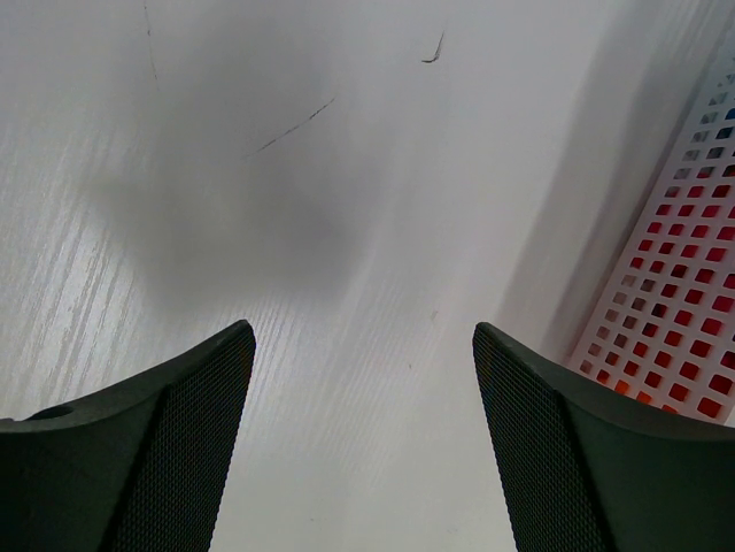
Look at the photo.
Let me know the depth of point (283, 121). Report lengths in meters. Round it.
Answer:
around 0.17 meters
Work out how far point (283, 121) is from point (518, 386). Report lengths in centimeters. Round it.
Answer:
around 13 centimeters
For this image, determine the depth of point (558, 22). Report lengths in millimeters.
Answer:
around 207 millimeters
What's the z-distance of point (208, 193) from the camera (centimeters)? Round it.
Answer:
around 17 centimeters
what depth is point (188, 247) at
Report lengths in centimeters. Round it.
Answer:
around 17 centimeters
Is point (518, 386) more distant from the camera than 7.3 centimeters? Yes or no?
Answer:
yes
